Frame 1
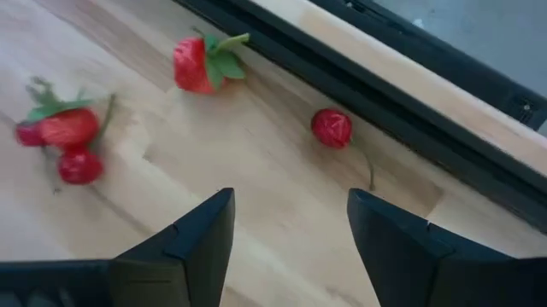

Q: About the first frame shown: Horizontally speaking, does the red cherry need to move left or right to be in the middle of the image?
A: right
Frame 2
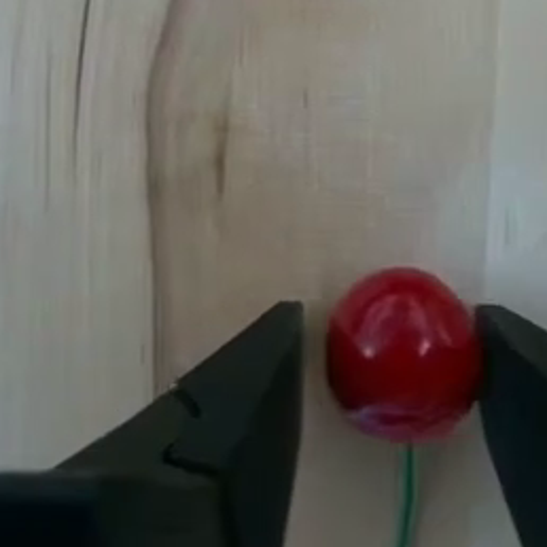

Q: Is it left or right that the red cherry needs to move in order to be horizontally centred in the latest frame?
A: left
